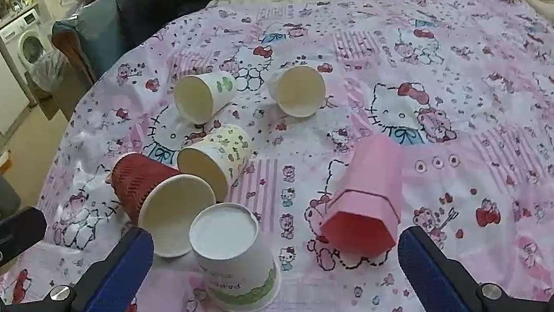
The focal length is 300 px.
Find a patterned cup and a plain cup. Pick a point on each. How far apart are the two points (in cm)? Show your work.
Patterned cup: at (221, 156), depth ~ 30.6 cm
Plain cup: at (237, 265), depth ~ 19.2 cm
Gap in the image plane ~ 7.7 cm
Depth gap = 30.6 - 19.2 = 11.4 cm
Total distance = sqrt(gap in the image plane**2 + depth gap**2) = sqrt(7.7**2 + 11.4**2) = 13.8 cm
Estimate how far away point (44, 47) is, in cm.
202.1
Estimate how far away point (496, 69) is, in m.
0.404
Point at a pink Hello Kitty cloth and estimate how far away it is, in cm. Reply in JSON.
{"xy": [471, 121], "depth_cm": 33.5}
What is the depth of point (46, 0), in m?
1.981
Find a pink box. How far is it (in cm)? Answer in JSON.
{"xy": [361, 223], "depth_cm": 23.0}
